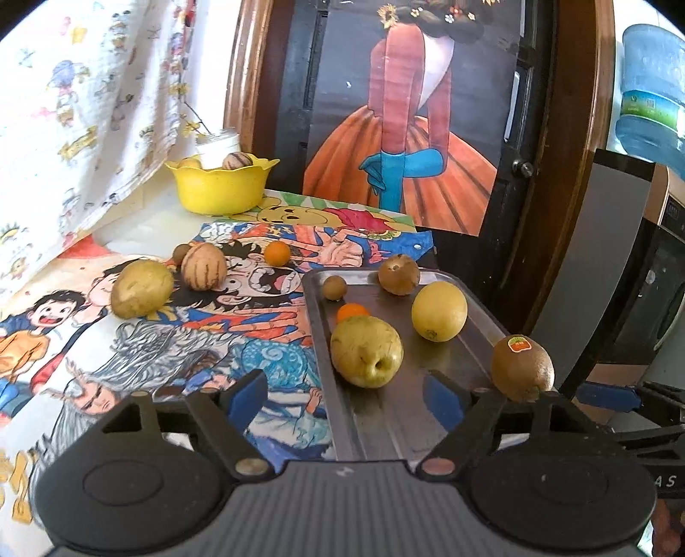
Prompt: What's smaller in real life, the small orange near (277, 254) or the yellow-green fruit near (144, 287)?
Response: the small orange

Prompt: For the yellow-green fruit near (144, 287) to end up horizontally centred in the image, which way sideways does it need to move?
Response: right

Prompt: To drag the metal tray near (388, 422) across to the striped fruit near (203, 269), does it go up or down in the image?
Response: up

Prompt: In the frame, which way do you look from the metal tray near (388, 422) to find the small orange near (277, 254): down or up?
Response: up

Prompt: Toward which side of the frame must the metal tray near (388, 422) be moved to get to the striped fruit near (203, 269)? Say left or right.
Response: left

Prompt: If a person carried the small orange near (277, 254) to the metal tray near (388, 422), would they be moving it farther from the camera or closer to the camera?
Response: closer

Prompt: What displacement of the yellow-green fruit near (144, 287), in camera-frame left/right, up/down and forward/back, would make it coincide with the small orange near (277, 254)? Measure in centimetres.
Response: right 9.7cm, then up 4.5cm, then forward 14.6cm

